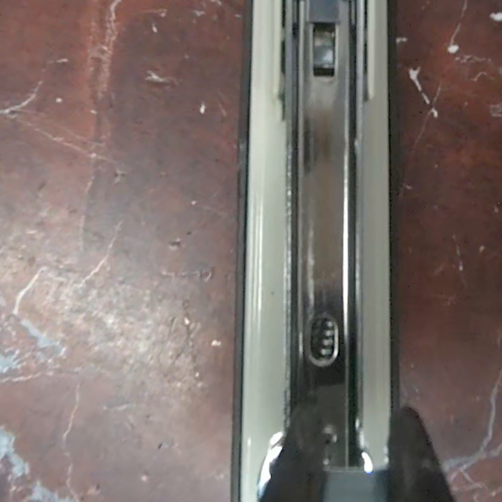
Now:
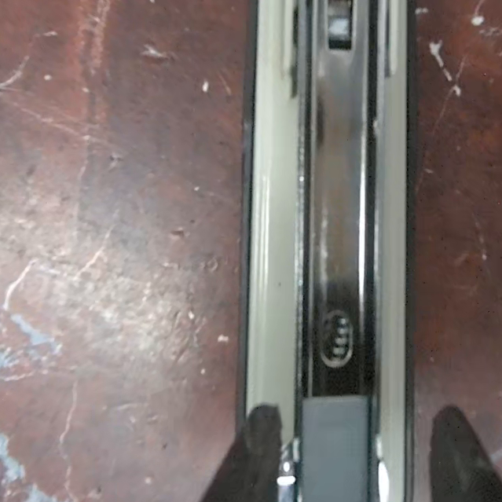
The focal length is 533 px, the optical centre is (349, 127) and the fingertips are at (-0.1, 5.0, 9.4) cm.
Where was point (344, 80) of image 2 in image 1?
[328, 104]
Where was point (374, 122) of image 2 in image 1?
[355, 142]
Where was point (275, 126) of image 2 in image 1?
[267, 145]
